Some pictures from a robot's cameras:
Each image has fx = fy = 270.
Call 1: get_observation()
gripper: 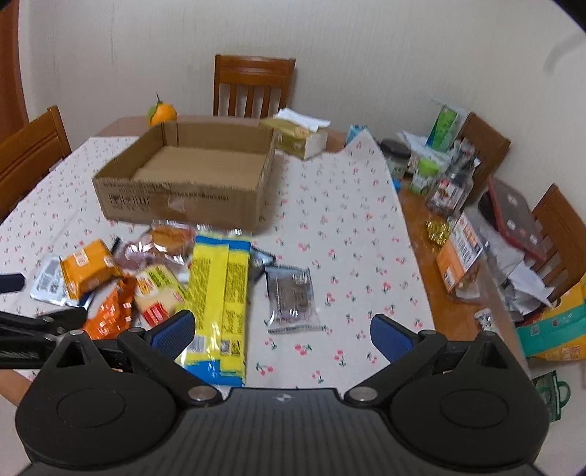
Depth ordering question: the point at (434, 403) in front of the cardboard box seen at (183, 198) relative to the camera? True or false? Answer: True
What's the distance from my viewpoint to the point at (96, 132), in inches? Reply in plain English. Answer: Looks like 54.0 inches.
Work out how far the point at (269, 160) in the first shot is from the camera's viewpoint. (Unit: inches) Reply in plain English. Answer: Its depth is about 16.6 inches.
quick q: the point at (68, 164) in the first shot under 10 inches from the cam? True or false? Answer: False
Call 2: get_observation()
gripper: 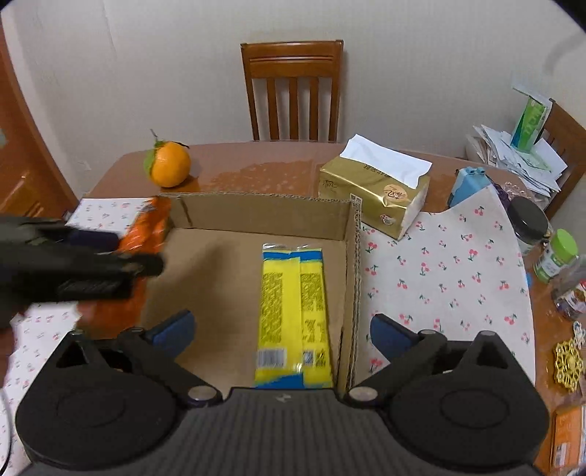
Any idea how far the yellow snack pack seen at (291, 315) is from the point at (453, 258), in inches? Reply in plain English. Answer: ~9.3 inches
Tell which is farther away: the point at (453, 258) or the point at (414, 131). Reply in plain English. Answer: The more distant is the point at (414, 131).
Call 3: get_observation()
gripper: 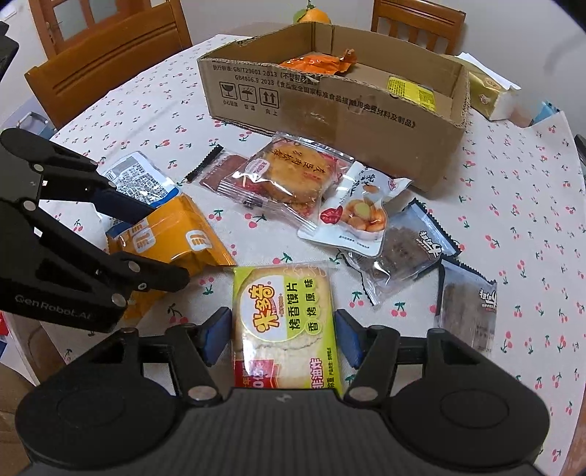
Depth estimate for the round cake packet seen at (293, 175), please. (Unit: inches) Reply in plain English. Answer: 7.7 inches from the camera.
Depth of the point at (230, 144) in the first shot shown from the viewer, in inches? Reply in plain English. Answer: Maybe 21.2 inches.
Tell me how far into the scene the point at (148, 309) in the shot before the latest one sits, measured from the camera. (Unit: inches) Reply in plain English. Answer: That's 11.4 inches.
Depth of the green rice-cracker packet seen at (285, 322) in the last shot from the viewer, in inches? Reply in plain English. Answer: Roughly 5.2 inches.
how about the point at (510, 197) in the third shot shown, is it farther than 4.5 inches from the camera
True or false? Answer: True
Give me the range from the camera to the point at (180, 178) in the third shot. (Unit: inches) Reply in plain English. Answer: That's 9.2 inches.
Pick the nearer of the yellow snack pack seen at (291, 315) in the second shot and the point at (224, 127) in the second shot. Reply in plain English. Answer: Looks like the yellow snack pack seen at (291, 315) in the second shot.
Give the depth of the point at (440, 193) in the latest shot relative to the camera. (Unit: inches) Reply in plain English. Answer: About 8.7 inches.
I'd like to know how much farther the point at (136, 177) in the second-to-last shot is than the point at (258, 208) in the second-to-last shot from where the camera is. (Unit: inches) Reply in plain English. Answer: Close to 6.9 inches.
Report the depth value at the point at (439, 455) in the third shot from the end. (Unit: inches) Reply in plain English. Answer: I'd say 1.3 inches.
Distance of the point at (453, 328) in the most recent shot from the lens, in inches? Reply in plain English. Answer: The camera is 5.7 inches from the point at (453, 328) in the most recent shot.
